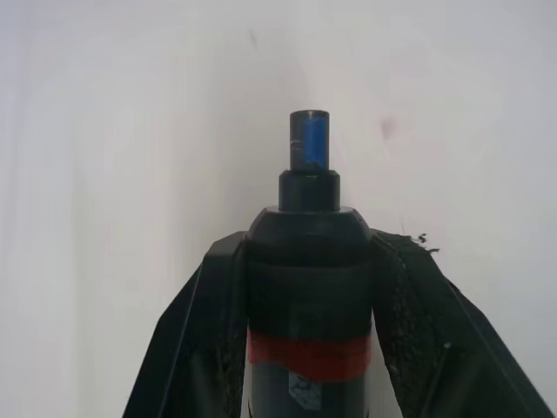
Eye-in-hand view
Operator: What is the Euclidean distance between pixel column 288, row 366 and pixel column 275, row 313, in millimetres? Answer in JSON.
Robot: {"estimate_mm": 13}
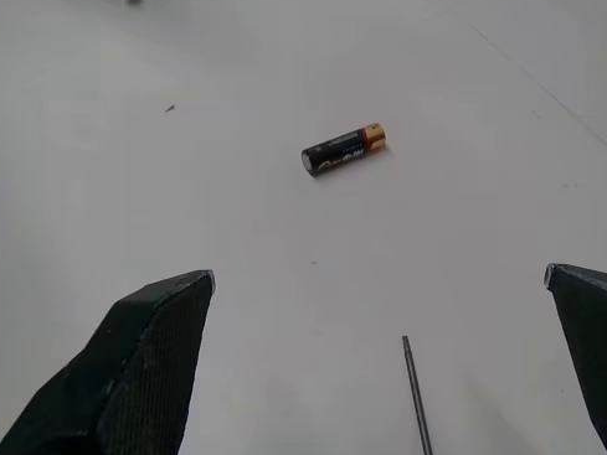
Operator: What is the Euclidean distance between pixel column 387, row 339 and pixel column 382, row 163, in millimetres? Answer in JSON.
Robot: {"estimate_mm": 104}
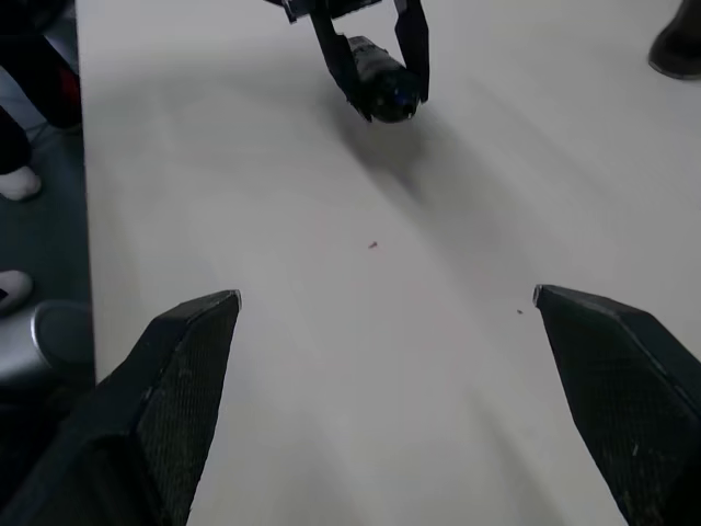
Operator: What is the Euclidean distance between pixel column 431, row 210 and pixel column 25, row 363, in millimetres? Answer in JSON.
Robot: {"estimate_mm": 347}
